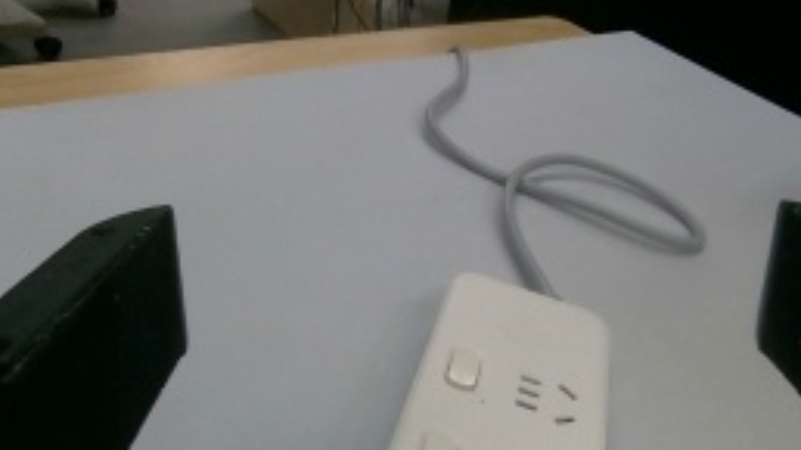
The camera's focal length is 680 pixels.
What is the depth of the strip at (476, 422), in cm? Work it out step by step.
Physical size ~ 7.4 cm
Edge pixels: (397, 420), (602, 427)
Apparent size = sqrt((602 - 397)**2 + (427 - 420)**2) = 205 px
Depth = focal length * physical size / apparent size = 680 * 7.4 / 205 = 24.5 cm
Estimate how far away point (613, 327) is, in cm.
33.1
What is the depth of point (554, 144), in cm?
48.0
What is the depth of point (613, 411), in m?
0.286
